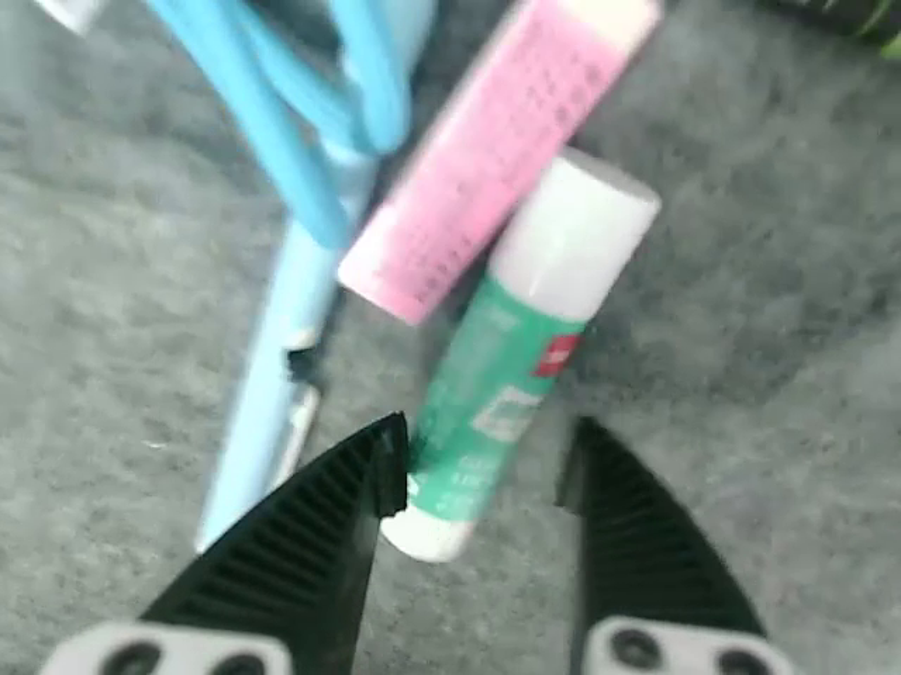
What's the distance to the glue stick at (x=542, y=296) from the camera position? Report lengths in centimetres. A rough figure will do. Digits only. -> 12
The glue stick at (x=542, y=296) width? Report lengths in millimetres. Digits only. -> 23
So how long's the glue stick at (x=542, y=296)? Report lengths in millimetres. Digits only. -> 96
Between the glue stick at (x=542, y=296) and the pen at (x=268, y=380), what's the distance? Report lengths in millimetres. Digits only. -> 64
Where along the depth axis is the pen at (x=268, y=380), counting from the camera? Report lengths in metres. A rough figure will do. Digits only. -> 0.14
